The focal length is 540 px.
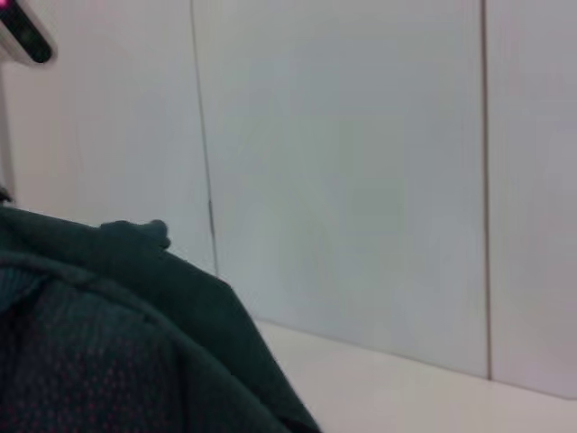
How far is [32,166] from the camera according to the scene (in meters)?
1.14

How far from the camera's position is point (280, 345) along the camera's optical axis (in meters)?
0.61

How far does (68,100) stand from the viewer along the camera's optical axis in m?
0.96

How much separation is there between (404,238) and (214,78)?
0.32 metres

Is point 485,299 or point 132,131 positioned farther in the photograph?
point 132,131

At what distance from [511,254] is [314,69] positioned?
0.26 meters

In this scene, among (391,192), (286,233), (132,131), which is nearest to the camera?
(391,192)

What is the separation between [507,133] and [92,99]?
0.70 metres

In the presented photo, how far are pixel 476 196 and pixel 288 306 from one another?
273 millimetres

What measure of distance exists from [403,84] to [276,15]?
177mm

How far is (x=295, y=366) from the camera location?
561mm

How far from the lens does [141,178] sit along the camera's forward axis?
0.82 metres

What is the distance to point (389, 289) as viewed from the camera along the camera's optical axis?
523 mm

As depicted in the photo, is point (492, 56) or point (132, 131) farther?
point (132, 131)

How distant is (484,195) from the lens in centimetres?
43.9

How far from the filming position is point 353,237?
1.781 ft

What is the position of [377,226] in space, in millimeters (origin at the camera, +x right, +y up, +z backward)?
(79, -8, -520)

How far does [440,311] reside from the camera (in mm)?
487

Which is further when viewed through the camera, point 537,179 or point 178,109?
point 178,109

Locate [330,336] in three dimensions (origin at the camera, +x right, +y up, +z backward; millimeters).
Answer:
(39, -129, -599)

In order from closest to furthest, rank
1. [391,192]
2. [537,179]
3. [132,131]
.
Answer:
[537,179] < [391,192] < [132,131]

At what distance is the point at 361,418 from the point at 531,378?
139mm

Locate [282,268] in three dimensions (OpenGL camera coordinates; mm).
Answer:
(-14, -58, -627)
